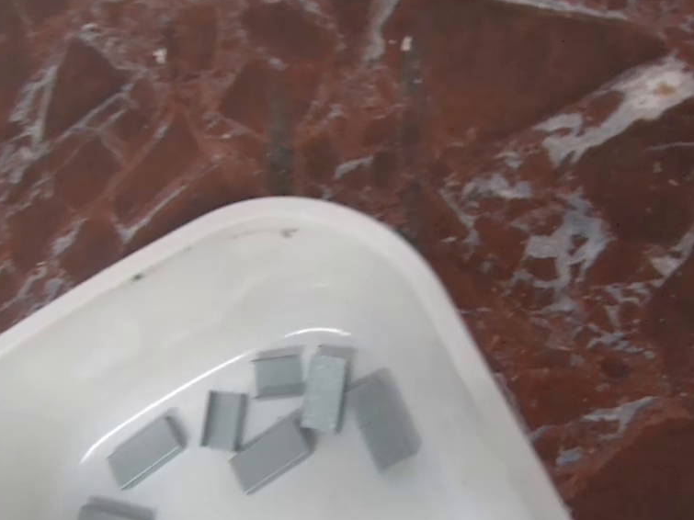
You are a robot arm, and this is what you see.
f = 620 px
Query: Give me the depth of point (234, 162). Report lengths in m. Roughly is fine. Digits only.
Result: 0.25
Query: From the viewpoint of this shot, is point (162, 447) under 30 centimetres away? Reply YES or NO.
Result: YES
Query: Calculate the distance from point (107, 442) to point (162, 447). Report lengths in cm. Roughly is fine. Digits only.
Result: 2
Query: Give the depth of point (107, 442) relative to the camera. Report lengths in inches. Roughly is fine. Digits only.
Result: 8
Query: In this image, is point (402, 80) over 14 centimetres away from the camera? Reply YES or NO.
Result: YES
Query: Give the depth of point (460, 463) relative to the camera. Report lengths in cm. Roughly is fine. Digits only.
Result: 19
